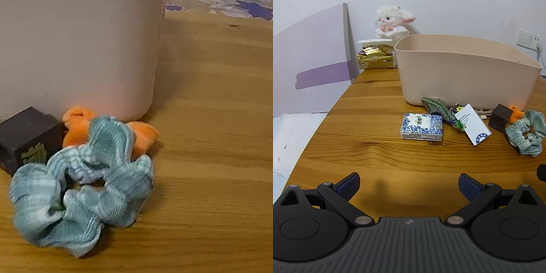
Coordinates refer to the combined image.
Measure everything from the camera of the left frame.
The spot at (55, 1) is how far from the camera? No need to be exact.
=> about 22 cm
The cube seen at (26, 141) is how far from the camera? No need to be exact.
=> about 24 cm
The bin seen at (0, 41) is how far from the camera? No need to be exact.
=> about 24 cm
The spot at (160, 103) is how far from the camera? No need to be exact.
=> about 33 cm
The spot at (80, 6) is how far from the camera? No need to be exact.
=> about 22 cm
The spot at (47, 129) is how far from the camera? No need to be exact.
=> about 25 cm
